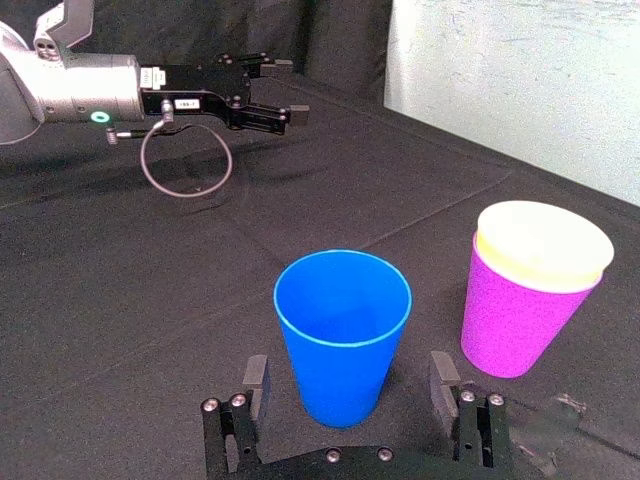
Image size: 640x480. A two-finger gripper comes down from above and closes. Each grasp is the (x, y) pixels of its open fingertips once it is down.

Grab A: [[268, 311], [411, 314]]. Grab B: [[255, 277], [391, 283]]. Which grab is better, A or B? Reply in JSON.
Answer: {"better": "A", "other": "slips"}

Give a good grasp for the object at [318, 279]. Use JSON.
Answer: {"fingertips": [[257, 328], [424, 337]]}

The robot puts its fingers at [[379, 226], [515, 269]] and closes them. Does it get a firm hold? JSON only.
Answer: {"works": false, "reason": "finger_hits_object"}

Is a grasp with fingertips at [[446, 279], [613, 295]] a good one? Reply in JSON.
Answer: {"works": true}

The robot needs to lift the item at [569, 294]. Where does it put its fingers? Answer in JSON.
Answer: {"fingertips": [[450, 251], [610, 309]]}

